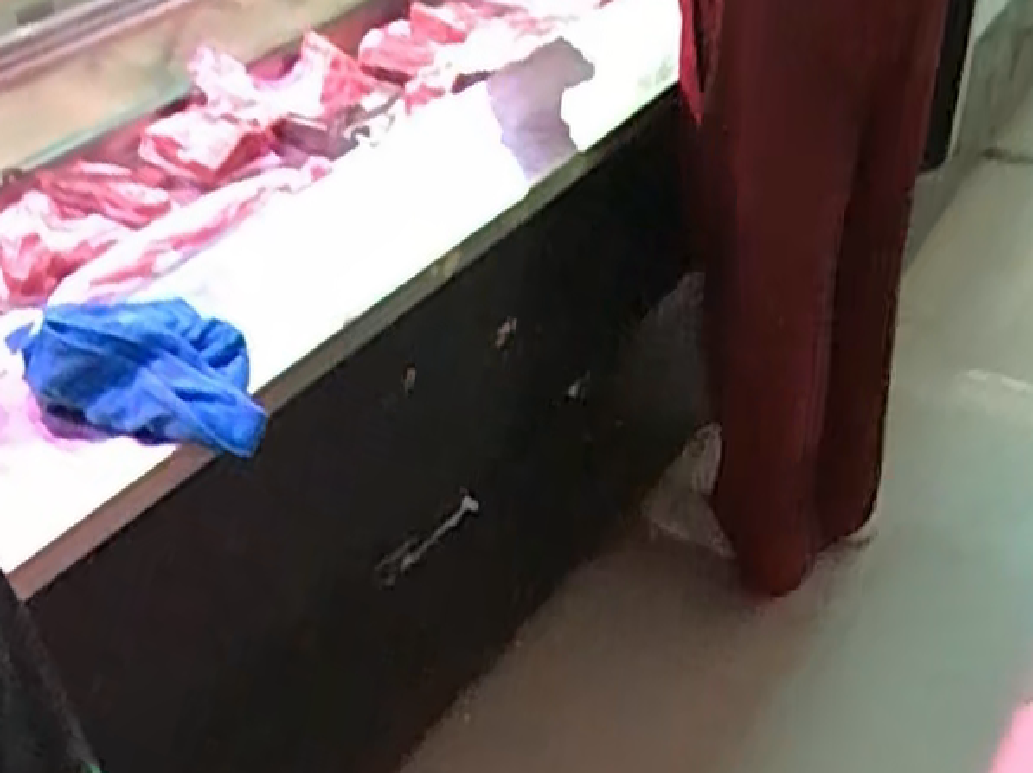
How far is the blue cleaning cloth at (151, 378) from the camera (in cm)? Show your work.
Edge pixels: (5, 341), (250, 379)
True size ≈ 18.1 cm
Size in the image = √((250 − 5)² + (379 − 341)²) = 248 px
Focal length ≈ 1240 px
Depth = focal length × true size / size in the image = 1240 × 18.1 / 248 = 90.5 cm
